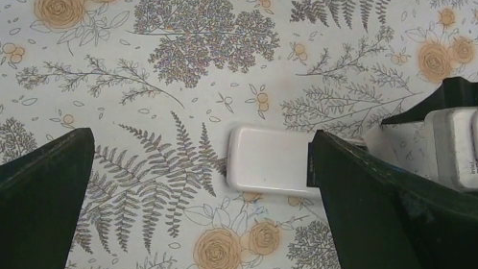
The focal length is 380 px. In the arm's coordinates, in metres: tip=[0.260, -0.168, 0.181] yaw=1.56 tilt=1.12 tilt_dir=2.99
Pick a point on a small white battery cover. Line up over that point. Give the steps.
Small white battery cover: pixel (266, 158)
Spot straight below the gripper: (151, 158)
Offset right in the picture: about 0.092 m
Offset up in the picture: about 0.001 m
Picture right, in the arm's axes = (cos(yaw), sin(yaw)) = (cos(1.56), sin(1.56)) = (0.011, 1.000)
Picture up, in the arm's axes = (-sin(yaw), cos(yaw)) = (-1.000, 0.011)
Move = offset right * picture right + offset up * picture up = 0.092 * (0.011, 1.000) + 0.001 * (-1.000, 0.011) = (0.000, 0.092) m
New position = tip + move = (0.260, -0.168) + (0.000, 0.092) = (0.260, -0.076) m
Distance to move = sqrt(0.000^2 + 0.092^2) = 0.092 m
Lined up already (within 0.02 m)? 0.092 >= 0.02, so no
